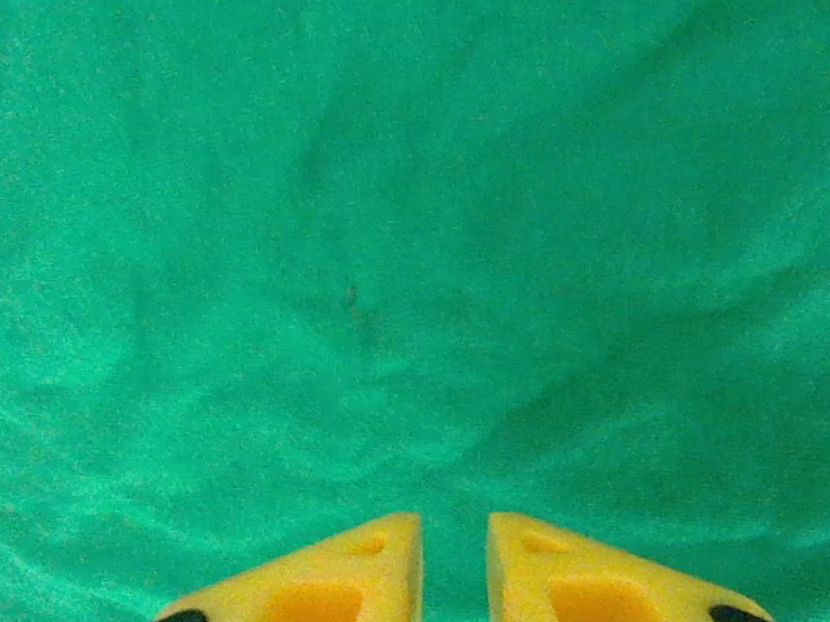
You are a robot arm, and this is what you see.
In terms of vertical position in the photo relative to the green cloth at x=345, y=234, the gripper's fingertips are further down.
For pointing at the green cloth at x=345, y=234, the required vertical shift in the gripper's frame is up.
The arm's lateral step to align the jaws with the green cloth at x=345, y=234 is 1.7cm to the left.
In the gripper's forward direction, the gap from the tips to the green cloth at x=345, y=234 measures 2.5cm.
